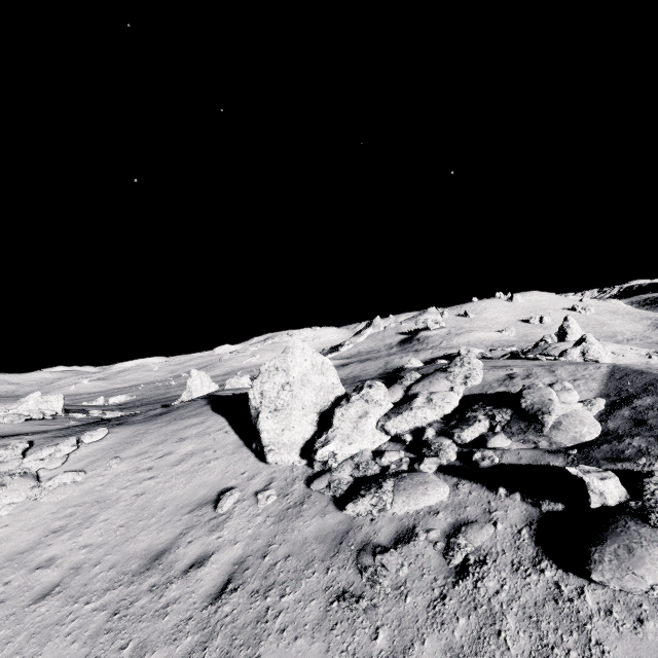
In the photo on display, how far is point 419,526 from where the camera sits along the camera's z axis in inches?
225

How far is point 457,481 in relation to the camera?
6.46 meters

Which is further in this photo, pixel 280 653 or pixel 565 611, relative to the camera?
pixel 280 653

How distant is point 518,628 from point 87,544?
924 cm

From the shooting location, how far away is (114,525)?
8461 millimetres

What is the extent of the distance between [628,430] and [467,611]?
492cm

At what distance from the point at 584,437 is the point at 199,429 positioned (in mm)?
12237

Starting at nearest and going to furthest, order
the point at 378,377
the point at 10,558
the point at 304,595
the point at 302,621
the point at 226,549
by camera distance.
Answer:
the point at 302,621 < the point at 304,595 < the point at 226,549 < the point at 10,558 < the point at 378,377

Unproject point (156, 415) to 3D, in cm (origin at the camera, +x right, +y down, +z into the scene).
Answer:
(-880, 444, 1681)

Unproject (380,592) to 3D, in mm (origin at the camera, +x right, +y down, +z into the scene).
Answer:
(760, 3861, 4816)

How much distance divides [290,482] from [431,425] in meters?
3.87

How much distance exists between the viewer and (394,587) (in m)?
4.82

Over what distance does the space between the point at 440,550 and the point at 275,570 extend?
9.60ft

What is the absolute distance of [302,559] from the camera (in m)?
5.88

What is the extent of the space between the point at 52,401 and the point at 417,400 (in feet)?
115

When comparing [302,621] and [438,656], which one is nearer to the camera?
[438,656]

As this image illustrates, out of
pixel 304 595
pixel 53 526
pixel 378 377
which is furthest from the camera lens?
pixel 378 377

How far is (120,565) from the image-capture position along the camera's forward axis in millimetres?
7059

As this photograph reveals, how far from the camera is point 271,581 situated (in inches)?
223

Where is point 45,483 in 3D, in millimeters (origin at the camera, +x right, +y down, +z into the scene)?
(-9336, 5100, 10844)

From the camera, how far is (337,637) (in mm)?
4422

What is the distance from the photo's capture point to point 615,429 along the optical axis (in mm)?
6633

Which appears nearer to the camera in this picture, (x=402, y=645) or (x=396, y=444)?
(x=402, y=645)
